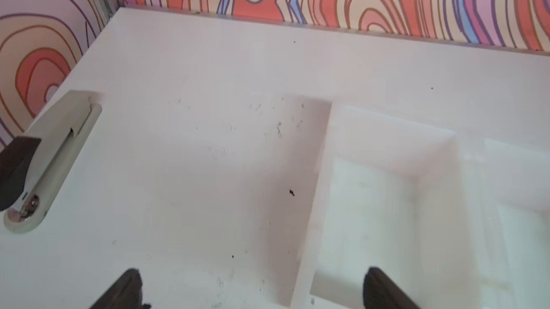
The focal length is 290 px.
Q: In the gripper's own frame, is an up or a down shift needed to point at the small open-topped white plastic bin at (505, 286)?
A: down
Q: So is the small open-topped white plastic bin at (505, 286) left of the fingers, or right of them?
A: right
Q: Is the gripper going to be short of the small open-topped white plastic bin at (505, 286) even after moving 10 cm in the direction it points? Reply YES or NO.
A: NO
